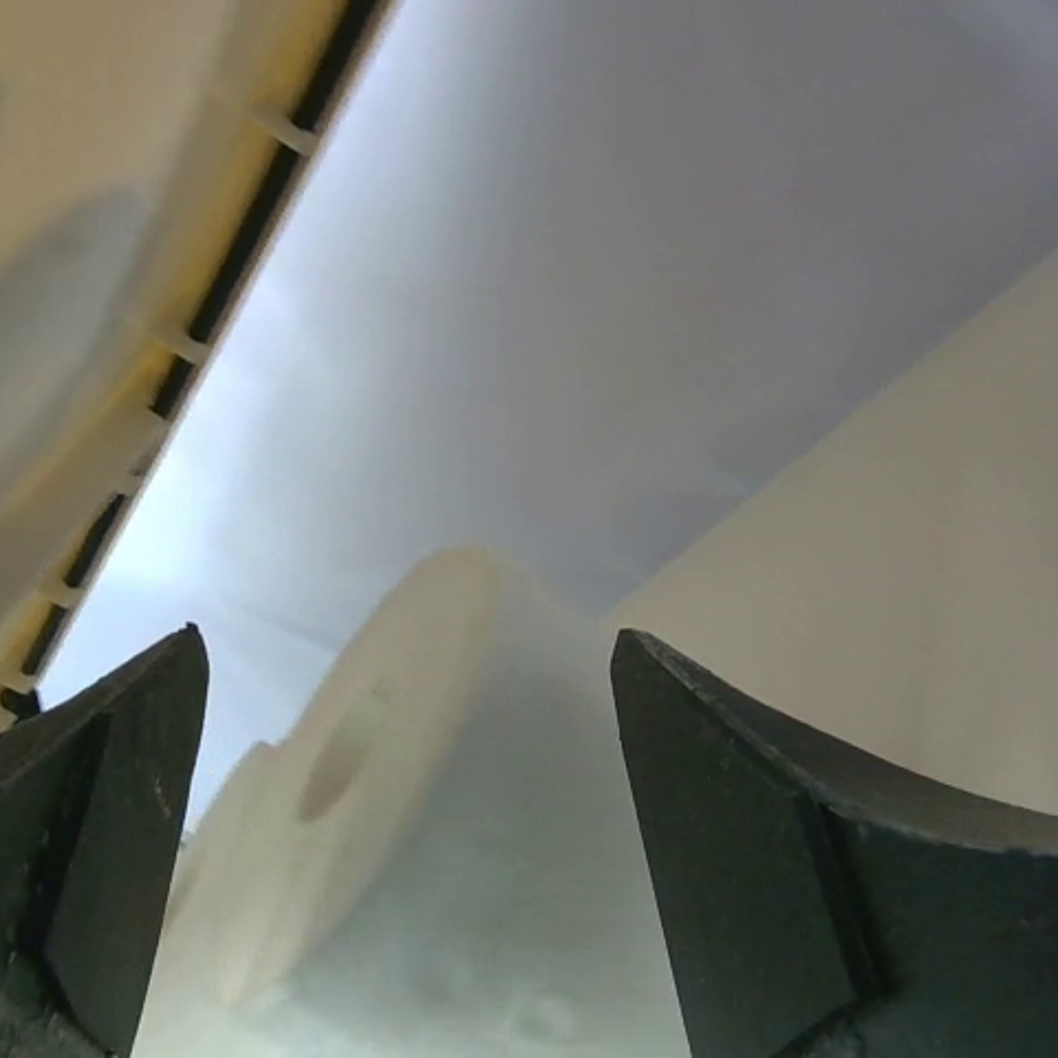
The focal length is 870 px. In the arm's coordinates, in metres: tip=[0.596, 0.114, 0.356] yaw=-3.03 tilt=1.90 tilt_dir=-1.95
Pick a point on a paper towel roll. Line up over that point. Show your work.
Paper towel roll: at (422, 865)
Going straight down, the gripper lands at: (472, 693)
Error right in the picture ~ -0.021 m
Error up in the picture ~ -0.020 m
Picture right, in the arm's axes = (cos(yaw), sin(yaw)) = (cos(-3.03), sin(-3.03)) = (-0.994, -0.111)
Picture up, in the arm's axes = (-sin(yaw), cos(yaw)) = (0.111, -0.994)
Move = error right * picture right + error up * picture up = -0.021 * (-0.994, -0.111) + (-0.020) * (0.111, -0.994) = (0.019, 0.022) m
New position = tip + move = (0.596, 0.114) + (0.019, 0.022) = (0.615, 0.136) m
Length of the move = sqrt(0.019**2 + 0.022**2) = 0.029 m
Lined up before moving (within 0.02 m)? 0.029 >= 0.02, so no
